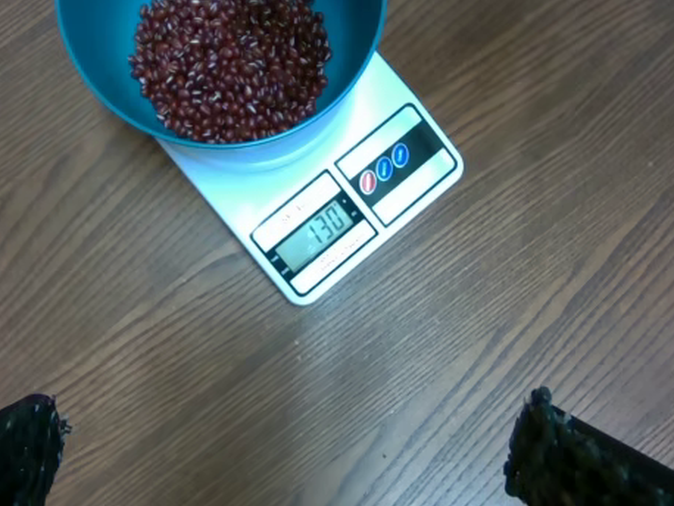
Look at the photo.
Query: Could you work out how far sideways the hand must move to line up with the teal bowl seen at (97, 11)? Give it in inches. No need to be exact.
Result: left: 4 in
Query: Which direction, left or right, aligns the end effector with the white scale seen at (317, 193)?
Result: right
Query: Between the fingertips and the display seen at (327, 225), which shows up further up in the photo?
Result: the display seen at (327, 225)
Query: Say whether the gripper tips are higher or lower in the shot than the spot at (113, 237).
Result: lower
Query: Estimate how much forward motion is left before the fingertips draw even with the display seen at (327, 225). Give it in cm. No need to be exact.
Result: 22 cm
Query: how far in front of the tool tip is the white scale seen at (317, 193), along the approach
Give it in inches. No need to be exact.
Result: 9 in
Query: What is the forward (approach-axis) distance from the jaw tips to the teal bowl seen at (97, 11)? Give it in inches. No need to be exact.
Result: 9 in
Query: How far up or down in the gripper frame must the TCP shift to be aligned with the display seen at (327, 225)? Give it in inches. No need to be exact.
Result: down: 2 in
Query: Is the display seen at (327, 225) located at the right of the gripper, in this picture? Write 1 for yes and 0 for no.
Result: 1
